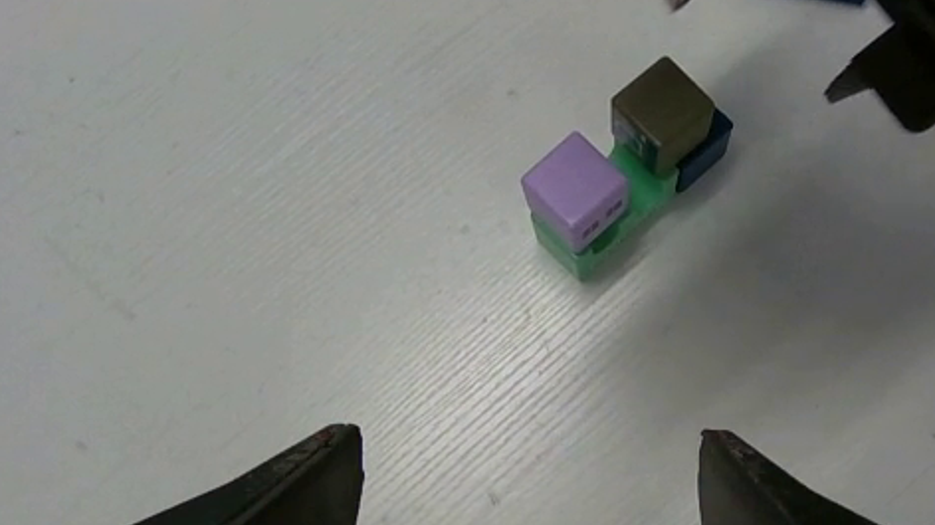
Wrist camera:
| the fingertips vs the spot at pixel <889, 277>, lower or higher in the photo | lower |
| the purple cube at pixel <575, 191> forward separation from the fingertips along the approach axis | 152 mm |
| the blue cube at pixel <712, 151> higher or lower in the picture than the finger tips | higher |
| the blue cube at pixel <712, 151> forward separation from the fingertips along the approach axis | 196 mm |
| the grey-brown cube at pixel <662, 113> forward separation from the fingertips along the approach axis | 178 mm |
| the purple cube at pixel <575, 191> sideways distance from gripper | right by 12 mm |
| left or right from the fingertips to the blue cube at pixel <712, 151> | right |
